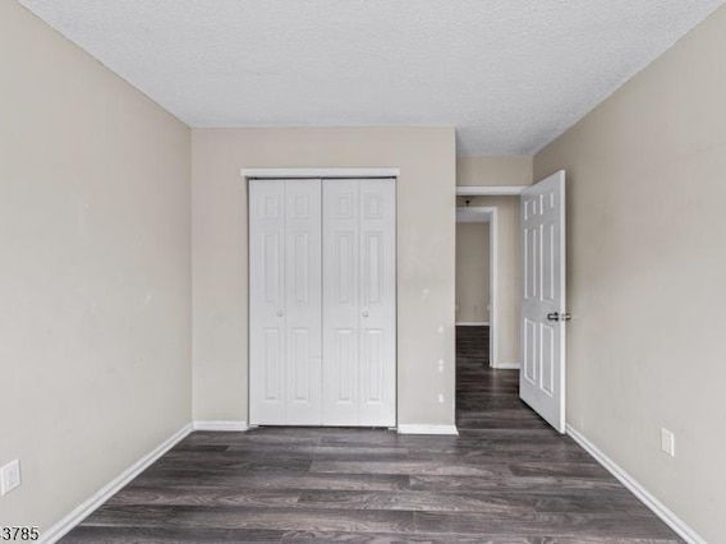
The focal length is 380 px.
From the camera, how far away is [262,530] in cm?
188

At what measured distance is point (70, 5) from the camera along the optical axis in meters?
1.70

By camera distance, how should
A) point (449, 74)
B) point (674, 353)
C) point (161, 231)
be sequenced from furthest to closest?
point (161, 231), point (449, 74), point (674, 353)

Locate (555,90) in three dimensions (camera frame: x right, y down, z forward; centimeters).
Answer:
(122, -115, 234)

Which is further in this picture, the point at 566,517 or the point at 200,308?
the point at 200,308

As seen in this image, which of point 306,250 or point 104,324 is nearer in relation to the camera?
point 104,324

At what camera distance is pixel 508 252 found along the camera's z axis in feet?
15.7

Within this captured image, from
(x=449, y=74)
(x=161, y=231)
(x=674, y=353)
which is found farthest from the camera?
(x=161, y=231)

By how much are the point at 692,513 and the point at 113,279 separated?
127 inches

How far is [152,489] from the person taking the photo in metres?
2.26

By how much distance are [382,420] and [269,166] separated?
2231 mm

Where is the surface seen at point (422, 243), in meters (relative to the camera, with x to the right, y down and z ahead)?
(0.47, -0.23, 2.97)

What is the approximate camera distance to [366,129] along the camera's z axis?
2.99m

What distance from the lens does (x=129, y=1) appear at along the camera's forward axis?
1657 mm

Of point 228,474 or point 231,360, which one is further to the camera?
point 231,360

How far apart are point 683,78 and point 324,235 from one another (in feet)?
7.76

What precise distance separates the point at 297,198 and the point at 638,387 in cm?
264

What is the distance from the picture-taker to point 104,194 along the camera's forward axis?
218 centimetres

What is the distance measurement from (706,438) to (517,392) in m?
2.25

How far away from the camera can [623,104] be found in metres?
2.26

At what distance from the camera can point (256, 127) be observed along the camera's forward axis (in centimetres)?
304

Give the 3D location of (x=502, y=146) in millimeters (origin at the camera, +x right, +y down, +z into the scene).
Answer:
(1288, -1155, 3422)

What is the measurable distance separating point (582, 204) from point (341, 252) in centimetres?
187
